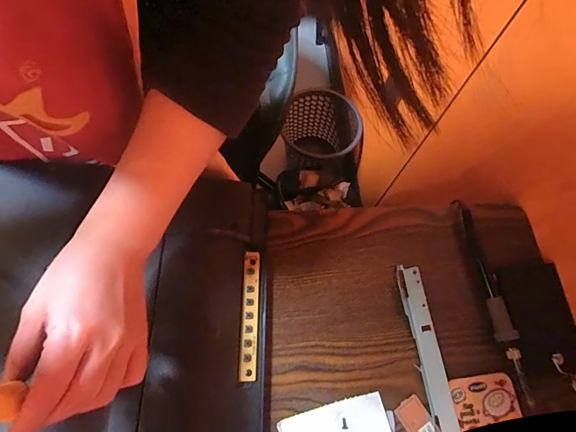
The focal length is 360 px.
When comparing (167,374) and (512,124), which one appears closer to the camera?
(167,374)

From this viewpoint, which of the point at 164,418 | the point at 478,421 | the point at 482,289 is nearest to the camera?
the point at 164,418

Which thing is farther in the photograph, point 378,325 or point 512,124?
point 512,124

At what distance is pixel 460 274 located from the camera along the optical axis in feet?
1.231

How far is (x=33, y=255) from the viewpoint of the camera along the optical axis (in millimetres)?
309

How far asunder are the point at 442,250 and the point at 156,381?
30.9 centimetres

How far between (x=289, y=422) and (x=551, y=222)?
1.470 ft

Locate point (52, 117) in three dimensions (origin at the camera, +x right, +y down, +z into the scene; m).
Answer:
(-0.131, -0.055, 0.206)

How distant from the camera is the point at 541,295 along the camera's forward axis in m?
0.349

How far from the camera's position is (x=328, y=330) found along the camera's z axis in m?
0.361

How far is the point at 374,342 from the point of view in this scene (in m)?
0.357

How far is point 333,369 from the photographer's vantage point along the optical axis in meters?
0.348

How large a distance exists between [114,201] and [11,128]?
5.29 inches

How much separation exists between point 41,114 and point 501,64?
51.6 cm

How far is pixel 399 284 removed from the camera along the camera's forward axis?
14.73 inches

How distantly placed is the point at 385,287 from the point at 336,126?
96.1cm

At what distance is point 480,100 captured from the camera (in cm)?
50.5

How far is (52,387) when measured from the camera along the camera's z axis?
7.96 inches

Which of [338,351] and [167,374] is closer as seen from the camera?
[167,374]

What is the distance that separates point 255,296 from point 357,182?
0.819 metres

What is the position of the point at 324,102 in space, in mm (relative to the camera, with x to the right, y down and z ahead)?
(120, -370, 1159)

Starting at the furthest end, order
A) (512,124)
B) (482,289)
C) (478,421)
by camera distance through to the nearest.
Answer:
(512,124), (482,289), (478,421)

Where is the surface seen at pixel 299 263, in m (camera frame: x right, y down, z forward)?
(0.013, 0.052, 0.386)
